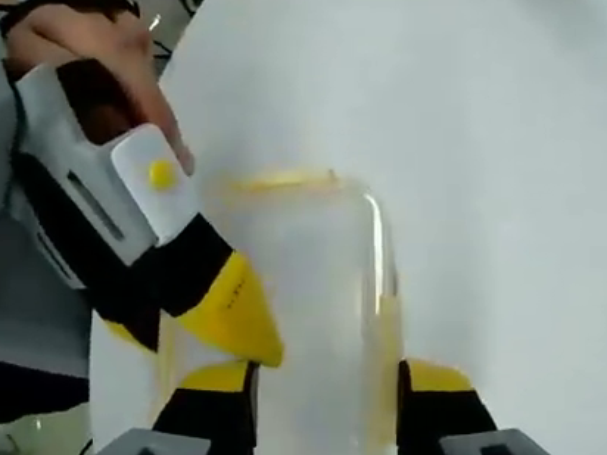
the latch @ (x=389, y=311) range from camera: 183 mm.
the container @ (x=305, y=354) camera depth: 190 mm.
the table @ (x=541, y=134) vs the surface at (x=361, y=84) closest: The table @ (x=541, y=134).
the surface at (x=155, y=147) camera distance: 77 mm.
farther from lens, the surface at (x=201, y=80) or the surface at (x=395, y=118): The surface at (x=201, y=80).
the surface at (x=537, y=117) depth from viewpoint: 189 mm.
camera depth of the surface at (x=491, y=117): 202 mm.
